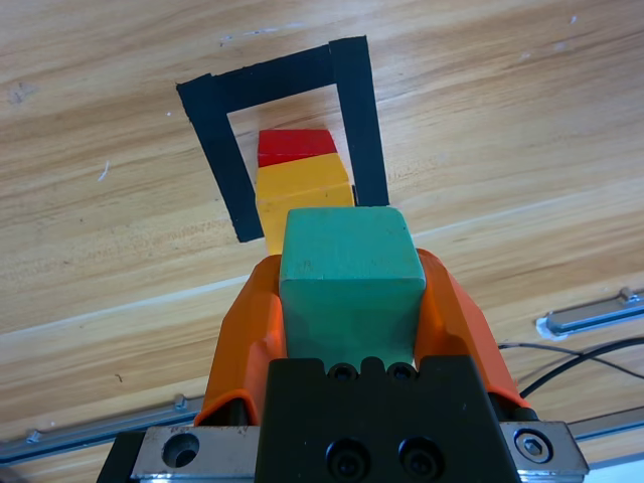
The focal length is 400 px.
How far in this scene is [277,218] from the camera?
167 mm

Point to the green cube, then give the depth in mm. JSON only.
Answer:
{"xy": [349, 277], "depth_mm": 110}

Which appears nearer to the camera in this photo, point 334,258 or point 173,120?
point 334,258

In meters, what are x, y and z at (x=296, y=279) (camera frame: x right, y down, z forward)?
(-0.007, 0.010, 0.109)

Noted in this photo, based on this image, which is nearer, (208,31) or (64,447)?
(208,31)

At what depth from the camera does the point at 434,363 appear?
0.079m

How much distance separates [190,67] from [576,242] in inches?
11.36

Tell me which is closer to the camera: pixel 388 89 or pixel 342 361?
pixel 342 361

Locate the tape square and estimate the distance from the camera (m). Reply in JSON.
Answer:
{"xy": [216, 136], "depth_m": 0.224}

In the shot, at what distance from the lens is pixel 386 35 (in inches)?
8.04

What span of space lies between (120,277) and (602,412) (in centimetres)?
50.6

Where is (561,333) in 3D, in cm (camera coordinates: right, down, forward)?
(20.2, 7.5, 33.0)

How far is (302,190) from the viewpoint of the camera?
0.536 ft

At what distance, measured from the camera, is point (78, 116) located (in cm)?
21.0

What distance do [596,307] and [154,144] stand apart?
360mm

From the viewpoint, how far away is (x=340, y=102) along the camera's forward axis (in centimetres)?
22.1

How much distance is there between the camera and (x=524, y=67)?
0.220 m

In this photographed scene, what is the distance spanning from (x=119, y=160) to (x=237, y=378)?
0.185 metres

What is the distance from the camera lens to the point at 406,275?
110mm
